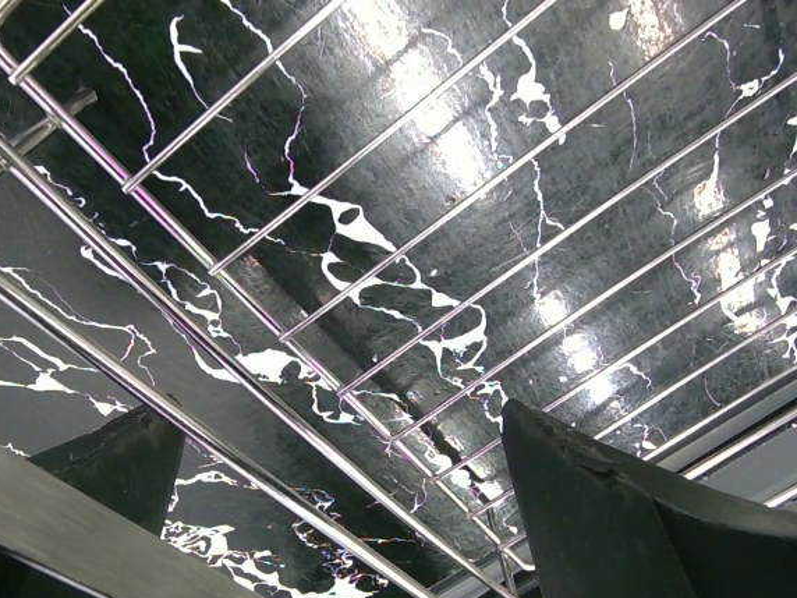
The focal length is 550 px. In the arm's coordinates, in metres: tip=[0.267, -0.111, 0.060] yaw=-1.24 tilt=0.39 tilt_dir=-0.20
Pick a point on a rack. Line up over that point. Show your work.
Rack: pixel (133, 188)
Spot straight below the gripper: (318, 323)
Error right in the image ≈ -0.053 m
Error up in the image ≈ 0.050 m
Image right, in the arm's axes = (cos(yaw), sin(yaw)) = (cos(-1.24), sin(-1.24)) = (0.325, -0.946)
Image up, in the arm's axes = (-sin(yaw), cos(yaw)) = (0.946, 0.325)
Move = error right * image right + error up * image up = -0.053 * (0.325, -0.946) + 0.050 * (0.946, 0.325) = (0.030, 0.066) m
Goal = tip + move = (0.267, -0.111) + (0.030, 0.066) = (0.297, -0.045) m
Length of the move = sqrt(0.030^2 + 0.066^2) = 0.072 m
Lined up before moving (within 0.02 m)? 0.072 >= 0.02, so no
